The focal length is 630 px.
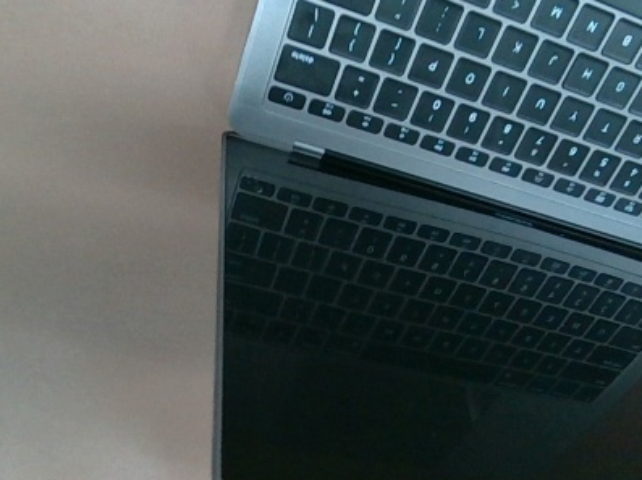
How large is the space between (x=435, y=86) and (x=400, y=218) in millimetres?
65

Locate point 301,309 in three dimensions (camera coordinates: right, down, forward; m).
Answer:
(-0.006, 0.021, 0.187)

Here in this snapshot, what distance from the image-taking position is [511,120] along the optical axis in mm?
307

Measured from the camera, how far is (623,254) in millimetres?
343

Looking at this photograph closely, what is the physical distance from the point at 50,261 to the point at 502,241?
0.219m

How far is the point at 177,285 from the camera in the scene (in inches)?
12.76

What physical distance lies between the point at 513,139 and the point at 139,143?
0.177 meters

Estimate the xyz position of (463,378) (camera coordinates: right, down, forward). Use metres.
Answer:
(0.042, 0.041, 0.185)

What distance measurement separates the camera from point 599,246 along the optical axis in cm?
33.7

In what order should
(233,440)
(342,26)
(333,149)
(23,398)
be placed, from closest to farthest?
(233,440), (342,26), (333,149), (23,398)

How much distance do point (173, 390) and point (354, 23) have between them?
0.219 metres

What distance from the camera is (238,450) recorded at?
0.130 metres

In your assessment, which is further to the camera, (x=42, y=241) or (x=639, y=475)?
(x=42, y=241)

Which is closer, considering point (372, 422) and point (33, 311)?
point (372, 422)

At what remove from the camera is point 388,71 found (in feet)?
0.944

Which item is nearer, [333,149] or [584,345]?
[584,345]

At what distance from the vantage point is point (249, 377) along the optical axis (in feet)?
0.499

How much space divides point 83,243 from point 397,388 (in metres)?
0.198

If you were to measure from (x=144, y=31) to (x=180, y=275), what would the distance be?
0.119m

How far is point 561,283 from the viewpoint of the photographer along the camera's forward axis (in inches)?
10.87

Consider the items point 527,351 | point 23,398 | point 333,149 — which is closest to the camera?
point 527,351

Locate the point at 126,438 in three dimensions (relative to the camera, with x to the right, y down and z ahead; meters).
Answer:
(-0.118, 0.121, 0.364)

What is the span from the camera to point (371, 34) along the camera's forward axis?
27.9 centimetres
